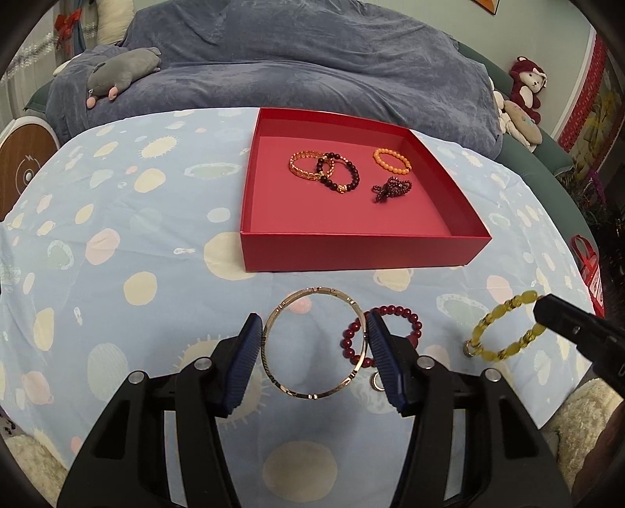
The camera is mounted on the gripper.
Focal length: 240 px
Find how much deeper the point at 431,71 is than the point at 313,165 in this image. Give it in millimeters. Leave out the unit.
606
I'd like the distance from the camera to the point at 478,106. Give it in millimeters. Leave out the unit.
921
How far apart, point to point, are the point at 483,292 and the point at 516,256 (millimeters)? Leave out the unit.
138
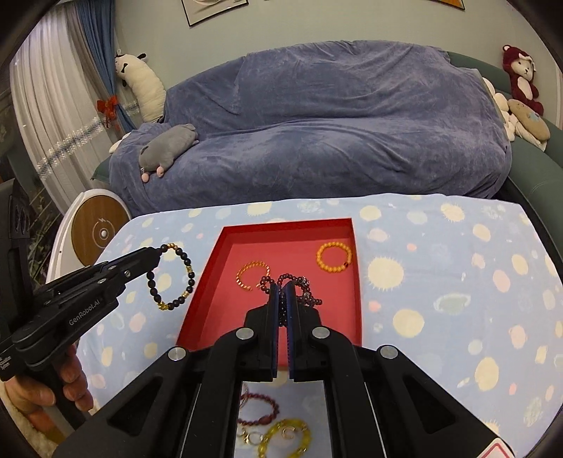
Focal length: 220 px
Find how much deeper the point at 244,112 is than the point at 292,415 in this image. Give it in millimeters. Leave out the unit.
974
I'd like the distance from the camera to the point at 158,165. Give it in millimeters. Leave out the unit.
1028
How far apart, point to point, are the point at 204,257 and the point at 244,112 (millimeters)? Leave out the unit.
1094
